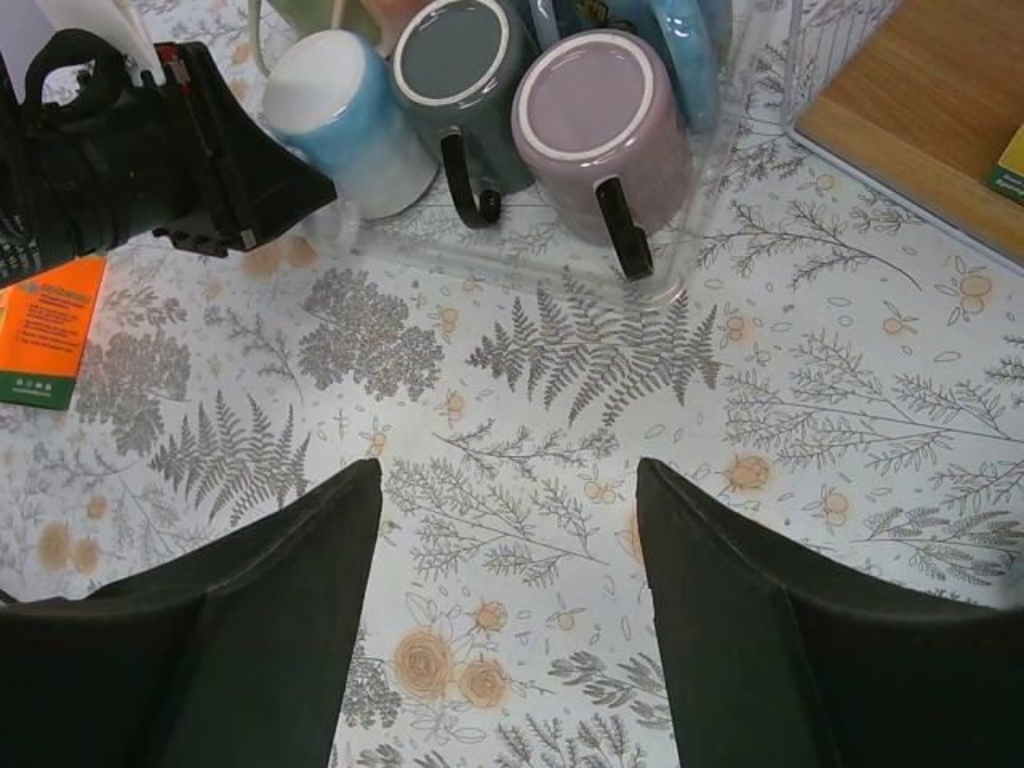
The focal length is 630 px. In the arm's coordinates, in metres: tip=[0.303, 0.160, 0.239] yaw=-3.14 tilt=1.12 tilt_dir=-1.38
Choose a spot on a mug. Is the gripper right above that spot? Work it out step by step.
Mug: at (332, 111)
Where the gripper would land: (657, 502)
Error right in the image ≈ -0.160 m
Error up in the image ≈ 0.221 m
Image right, in the arm's axes = (cos(yaw), sin(yaw)) = (cos(-3.14), sin(-3.14)) = (-1.000, -0.002)
Image up, in the arm's axes = (-sin(yaw), cos(yaw)) = (0.002, -1.000)
Move = error right × image right + error up × image up = -0.160 × (-1.000, -0.002) + 0.221 × (0.002, -1.000) = (0.160, -0.221) m
Target = tip + move = (0.303, 0.160) + (0.160, -0.221) = (0.463, -0.061) m
Length of the move = √(0.160² + (-0.221)²) = 0.273 m
Lined up (within 0.02 m)? 0.273 ≥ 0.02, so no
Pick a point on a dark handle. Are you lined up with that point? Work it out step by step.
Dark handle: at (474, 216)
Where the gripper would land: (657, 502)
Error right in the image ≈ -0.094 m
Error up in the image ≈ 0.169 m
Image right, in the arm's axes = (cos(yaw), sin(yaw)) = (cos(-3.14), sin(-3.14)) = (-1.000, -0.002)
Image up, in the arm's axes = (-sin(yaw), cos(yaw)) = (0.002, -1.000)
Move = error right × image right + error up × image up = -0.094 × (-1.000, -0.002) + 0.169 × (0.002, -1.000) = (0.094, -0.169) m
Target = tip + move = (0.303, 0.160) + (0.094, -0.169) = (0.397, -0.009) m
Length of the move = √(0.094² + (-0.169)²) = 0.193 m
Lined up (within 0.02 m)? 0.193 ≥ 0.02, so no
